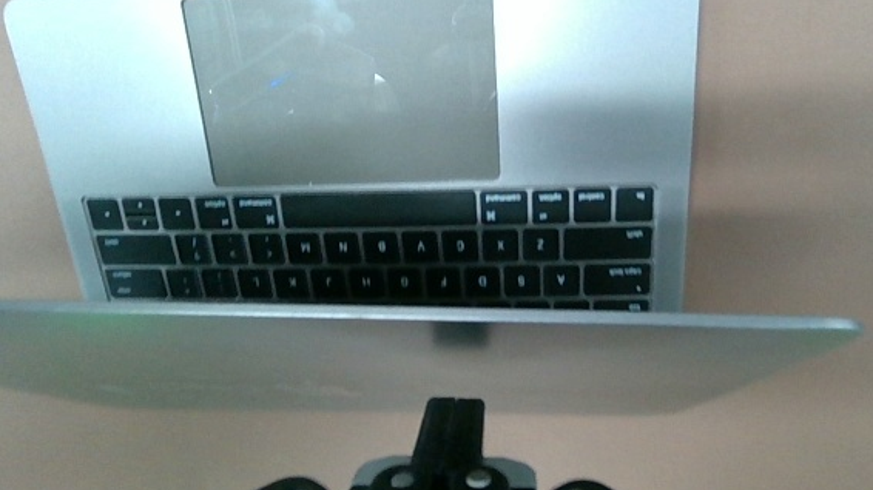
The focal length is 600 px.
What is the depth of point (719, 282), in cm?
28.7
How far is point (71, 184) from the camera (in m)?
0.29
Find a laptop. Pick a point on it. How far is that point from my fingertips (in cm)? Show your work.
Where the fingertips would meet: at (458, 435), depth ≈ 16.4 cm
Laptop: at (468, 139), depth ≈ 26.7 cm
Ahead = object depth - fingertip depth = 26.7 - 16.4 = 10.3 cm
Right of the fingertips ≈ -0.2 cm
Down from the fingertips ≈ -9.5 cm
Distance = sqrt(ahead^2 + right^2 + down^2) = sqrt(10.3^2 + (-0.2)^2 + (-9.5)^2) = 14.0 cm
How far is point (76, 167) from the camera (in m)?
0.29
